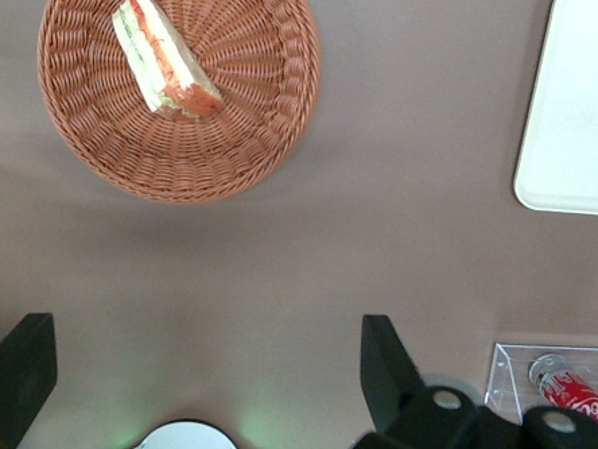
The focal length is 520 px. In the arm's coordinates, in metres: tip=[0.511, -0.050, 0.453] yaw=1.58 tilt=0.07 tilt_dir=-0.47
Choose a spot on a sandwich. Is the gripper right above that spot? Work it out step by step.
Sandwich: pixel (163, 53)
Going straight down, the gripper lands at: (250, 114)
Error right in the picture ≈ -0.077 m
Error up in the picture ≈ 0.072 m
Picture right, in the arm's axes = (cos(yaw), sin(yaw)) = (cos(1.58), sin(1.58)) = (-0.009, 1.000)
Picture up, in the arm's axes = (-sin(yaw), cos(yaw)) = (-1.000, -0.009)
Move = error right × picture right + error up × picture up = -0.077 × (-0.009, 1.000) + 0.072 × (-1.000, -0.009) = (-0.071, -0.078) m
New position = tip + move = (0.511, -0.050) + (-0.071, -0.078) = (0.440, -0.128) m
Distance to move = √((-0.071)² + (-0.078)²) = 0.105 m
Lined up (within 0.02 m)? 0.105 ≥ 0.02, so no
